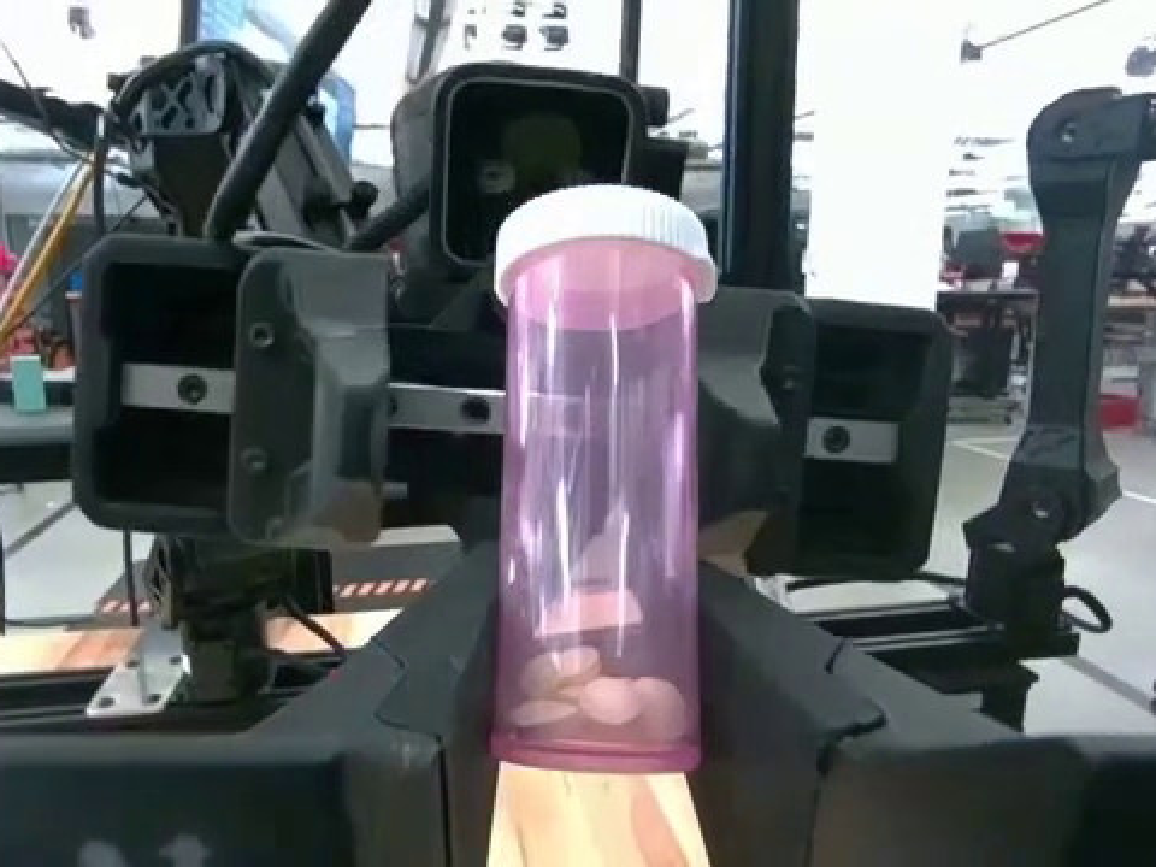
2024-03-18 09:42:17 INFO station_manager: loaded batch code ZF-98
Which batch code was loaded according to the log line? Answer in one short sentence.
The batch code loaded was ZF-98.
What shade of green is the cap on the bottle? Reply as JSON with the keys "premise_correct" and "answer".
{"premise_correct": false, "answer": "The cap is not green; it is white."}
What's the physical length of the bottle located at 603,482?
About 66mm, I think.
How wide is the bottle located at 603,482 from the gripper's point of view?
Maybe 22mm.
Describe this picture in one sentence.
A see-through pink bottle with a white cap and some pale tablets inside is held upright between dark gripper fingers, with black robot equipment and a bright workspace behind it.
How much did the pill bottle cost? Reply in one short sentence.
I can't tell its price from the photo.
